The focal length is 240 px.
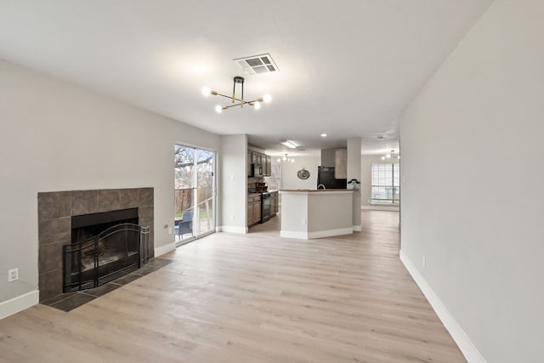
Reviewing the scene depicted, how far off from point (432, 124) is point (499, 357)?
2.10 m

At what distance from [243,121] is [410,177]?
3.14 meters

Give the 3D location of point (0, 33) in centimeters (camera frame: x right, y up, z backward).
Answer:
(-223, 121, -198)

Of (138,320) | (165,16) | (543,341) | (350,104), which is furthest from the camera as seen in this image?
(350,104)

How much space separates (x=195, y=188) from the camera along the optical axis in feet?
18.1

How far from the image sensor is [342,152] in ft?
25.8

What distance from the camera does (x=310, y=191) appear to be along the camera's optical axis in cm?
566

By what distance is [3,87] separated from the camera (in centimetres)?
240

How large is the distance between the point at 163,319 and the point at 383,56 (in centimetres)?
335

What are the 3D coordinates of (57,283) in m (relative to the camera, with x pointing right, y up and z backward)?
(-2.53, -1.20, -2.85)

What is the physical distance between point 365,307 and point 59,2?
146 inches

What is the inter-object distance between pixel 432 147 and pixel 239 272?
9.84 feet

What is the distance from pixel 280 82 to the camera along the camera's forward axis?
2963 mm

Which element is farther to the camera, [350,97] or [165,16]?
[350,97]

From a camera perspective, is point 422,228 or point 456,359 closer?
point 456,359

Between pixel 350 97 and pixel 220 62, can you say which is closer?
pixel 220 62

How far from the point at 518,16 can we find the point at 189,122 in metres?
4.79

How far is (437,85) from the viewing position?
8.24 ft

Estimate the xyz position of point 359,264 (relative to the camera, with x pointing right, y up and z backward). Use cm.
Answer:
(143, -137, -396)

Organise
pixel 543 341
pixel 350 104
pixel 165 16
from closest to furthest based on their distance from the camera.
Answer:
pixel 543 341, pixel 165 16, pixel 350 104

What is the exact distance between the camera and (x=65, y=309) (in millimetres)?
2576

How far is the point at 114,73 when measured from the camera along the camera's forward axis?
8.86 ft

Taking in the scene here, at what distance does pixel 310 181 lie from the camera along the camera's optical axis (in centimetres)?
1158
